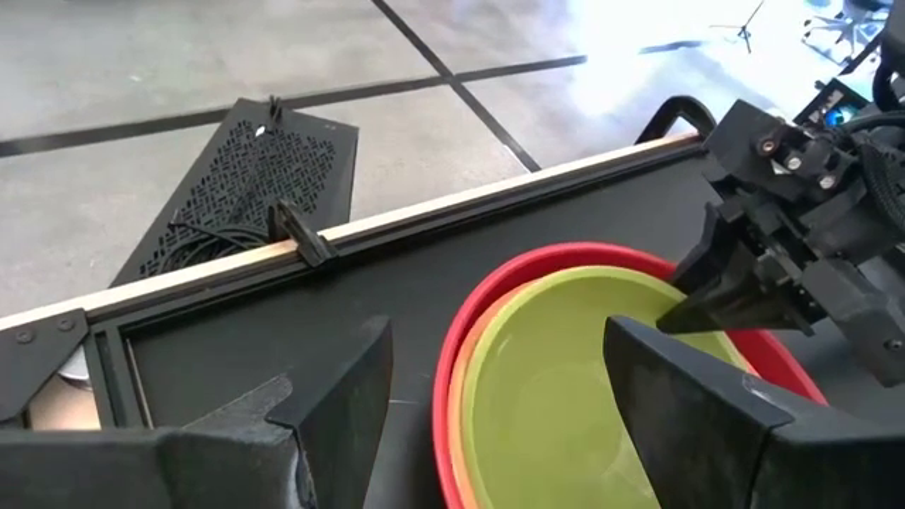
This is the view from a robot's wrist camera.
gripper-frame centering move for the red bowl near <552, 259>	5.4cm right, then 5.2cm down
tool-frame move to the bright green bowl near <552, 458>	4.6cm right, then 14.8cm down, then 11.7cm forward
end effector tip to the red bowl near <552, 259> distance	21.2cm
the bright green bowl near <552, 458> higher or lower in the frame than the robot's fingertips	lower
